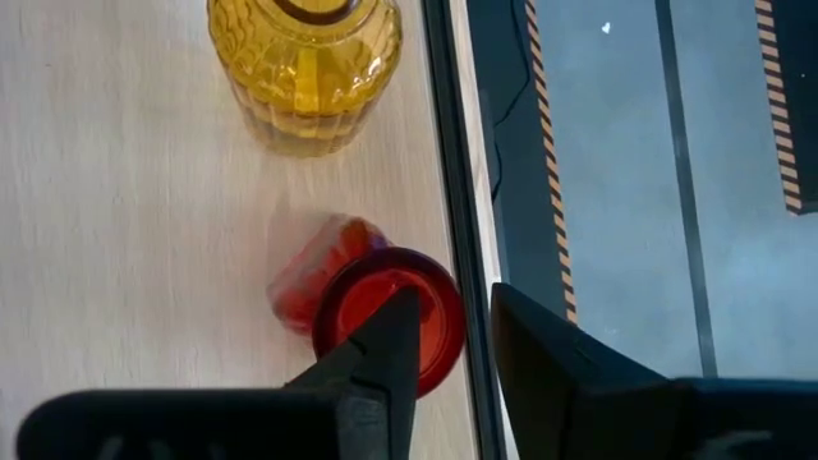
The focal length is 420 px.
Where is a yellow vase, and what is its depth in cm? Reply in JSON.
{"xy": [308, 51], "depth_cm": 12.1}
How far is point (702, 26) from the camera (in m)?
1.599
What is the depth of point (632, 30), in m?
1.495
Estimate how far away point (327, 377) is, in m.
0.061
